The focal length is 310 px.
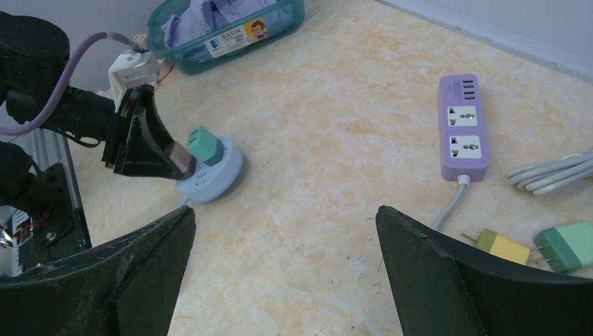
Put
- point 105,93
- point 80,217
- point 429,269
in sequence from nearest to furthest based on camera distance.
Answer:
point 429,269 < point 80,217 < point 105,93

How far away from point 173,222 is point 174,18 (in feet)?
2.217

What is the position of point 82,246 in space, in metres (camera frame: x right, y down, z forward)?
(-0.351, 0.128, 0.498)

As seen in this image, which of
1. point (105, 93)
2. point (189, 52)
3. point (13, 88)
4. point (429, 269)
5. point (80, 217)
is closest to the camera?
point (429, 269)

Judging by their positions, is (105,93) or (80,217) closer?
(80,217)

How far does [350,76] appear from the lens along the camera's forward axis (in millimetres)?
544

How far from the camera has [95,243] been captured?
49.9 centimetres

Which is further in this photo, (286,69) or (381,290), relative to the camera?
(286,69)

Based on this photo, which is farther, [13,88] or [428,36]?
[428,36]

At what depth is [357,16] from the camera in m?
0.633

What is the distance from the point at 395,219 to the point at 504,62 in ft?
1.567

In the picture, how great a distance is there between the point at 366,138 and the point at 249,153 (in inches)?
7.47

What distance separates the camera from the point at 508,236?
13.29 inches

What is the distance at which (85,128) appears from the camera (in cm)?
37.5

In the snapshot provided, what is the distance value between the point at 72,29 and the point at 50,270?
2.712 feet

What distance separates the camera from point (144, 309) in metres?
0.096

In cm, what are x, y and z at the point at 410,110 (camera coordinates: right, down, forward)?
(17.2, -8.6, 46.7)

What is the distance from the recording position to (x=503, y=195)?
14.27 inches

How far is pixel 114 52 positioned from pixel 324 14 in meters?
0.520

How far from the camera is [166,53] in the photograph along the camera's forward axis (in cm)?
62.1

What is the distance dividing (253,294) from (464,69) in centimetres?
45.6

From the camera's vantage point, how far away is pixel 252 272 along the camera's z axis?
1.306ft

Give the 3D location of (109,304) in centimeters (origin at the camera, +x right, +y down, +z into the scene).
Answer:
(-4.8, 3.5, 7.8)
